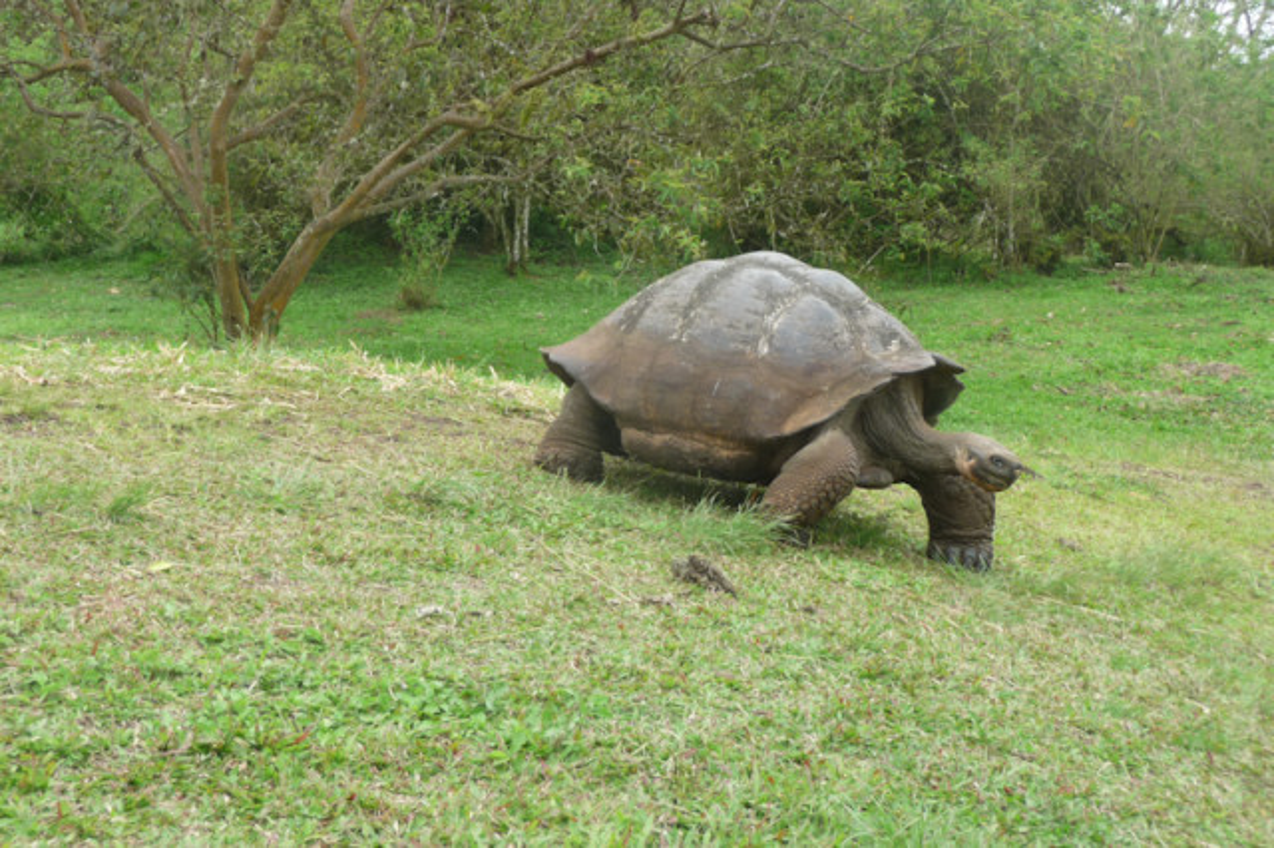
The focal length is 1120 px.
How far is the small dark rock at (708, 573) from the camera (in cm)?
366.2
